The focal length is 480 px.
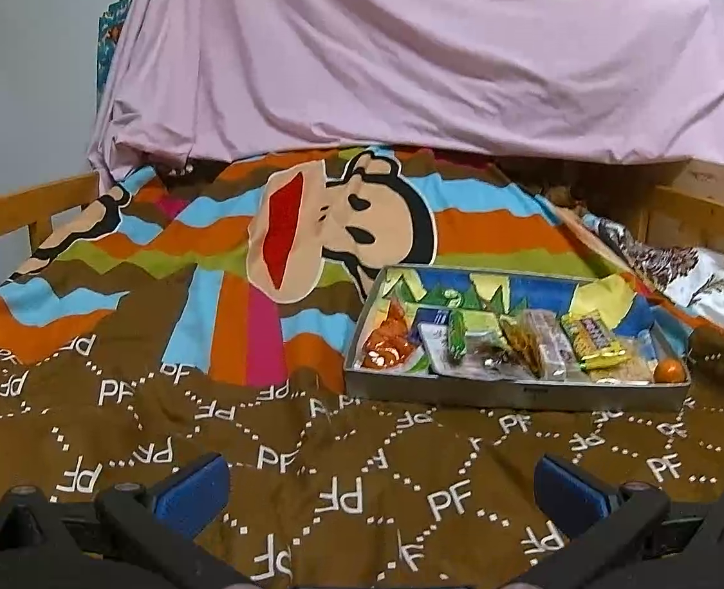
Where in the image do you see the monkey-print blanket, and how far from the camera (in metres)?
(340, 236), 0.704 metres

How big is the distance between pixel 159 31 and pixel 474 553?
3.687 feet

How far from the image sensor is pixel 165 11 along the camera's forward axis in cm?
89.5

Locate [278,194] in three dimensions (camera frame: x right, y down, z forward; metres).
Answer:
(-0.130, -0.156, 0.724)

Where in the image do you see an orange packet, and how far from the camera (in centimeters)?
(389, 339), 50.4 centimeters

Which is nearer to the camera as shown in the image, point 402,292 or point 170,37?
point 402,292

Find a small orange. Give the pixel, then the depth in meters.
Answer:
(669, 370), 0.403 meters

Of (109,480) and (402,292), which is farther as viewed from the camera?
(402,292)

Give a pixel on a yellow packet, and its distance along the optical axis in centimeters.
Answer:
(594, 339), 47.7 centimeters

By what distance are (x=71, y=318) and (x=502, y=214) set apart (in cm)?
65.1

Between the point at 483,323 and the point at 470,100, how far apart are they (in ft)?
1.614

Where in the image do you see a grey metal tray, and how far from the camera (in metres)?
[514,394], 0.429 metres

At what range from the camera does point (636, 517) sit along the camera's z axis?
0.237 feet

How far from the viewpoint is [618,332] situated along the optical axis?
21.83 inches

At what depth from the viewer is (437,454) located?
0.357 meters

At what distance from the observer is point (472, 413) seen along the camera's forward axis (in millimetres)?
438

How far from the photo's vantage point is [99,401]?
343 millimetres

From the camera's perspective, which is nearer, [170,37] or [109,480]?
[109,480]

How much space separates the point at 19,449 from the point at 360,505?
238 mm

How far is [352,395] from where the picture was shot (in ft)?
1.528

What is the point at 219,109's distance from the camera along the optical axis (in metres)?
0.952

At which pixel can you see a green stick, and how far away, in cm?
(456,334), 49.9 cm

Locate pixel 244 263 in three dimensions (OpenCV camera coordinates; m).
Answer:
(-0.157, -0.043, 0.625)
